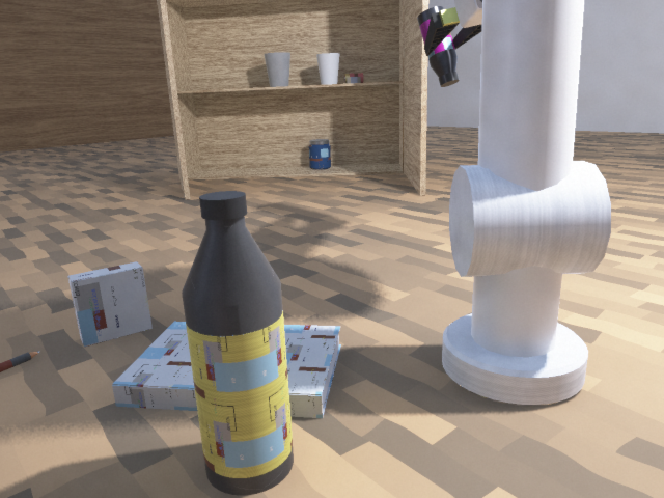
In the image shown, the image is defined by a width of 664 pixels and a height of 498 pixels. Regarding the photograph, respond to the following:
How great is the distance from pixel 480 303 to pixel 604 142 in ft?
6.95

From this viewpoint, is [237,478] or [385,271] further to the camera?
[385,271]

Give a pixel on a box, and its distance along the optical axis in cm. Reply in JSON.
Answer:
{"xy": [110, 303], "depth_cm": 59.8}

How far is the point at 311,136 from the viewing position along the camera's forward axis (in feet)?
6.06

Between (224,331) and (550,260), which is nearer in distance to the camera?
(224,331)

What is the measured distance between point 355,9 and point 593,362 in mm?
1510

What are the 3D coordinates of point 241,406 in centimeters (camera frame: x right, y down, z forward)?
(-6.1, 10.6, 34.5)

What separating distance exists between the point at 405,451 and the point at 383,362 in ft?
0.45

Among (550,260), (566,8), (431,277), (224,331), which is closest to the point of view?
(224,331)

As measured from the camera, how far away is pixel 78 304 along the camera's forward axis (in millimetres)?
578

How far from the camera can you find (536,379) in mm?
444

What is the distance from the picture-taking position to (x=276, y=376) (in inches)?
13.97

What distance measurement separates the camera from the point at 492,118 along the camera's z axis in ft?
1.42

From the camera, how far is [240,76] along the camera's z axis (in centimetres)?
180.0

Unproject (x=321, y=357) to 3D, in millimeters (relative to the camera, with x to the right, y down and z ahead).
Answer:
(-11, 107, 504)

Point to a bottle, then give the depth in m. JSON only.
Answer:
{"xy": [238, 353], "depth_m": 0.333}

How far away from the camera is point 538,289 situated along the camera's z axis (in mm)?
450

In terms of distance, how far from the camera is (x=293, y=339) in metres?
0.54

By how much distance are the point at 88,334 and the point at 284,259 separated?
35.6 centimetres
